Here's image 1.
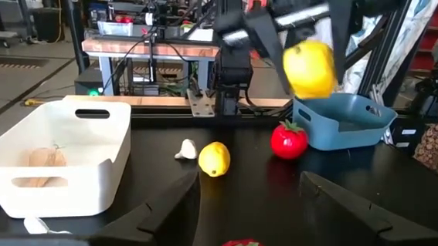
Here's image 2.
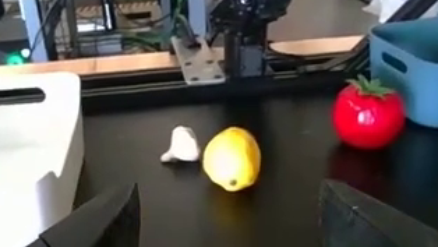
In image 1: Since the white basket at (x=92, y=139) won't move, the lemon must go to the left in the image to meet it.
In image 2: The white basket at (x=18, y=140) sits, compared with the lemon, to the left in the photo.
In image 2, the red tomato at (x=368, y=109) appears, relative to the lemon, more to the right.
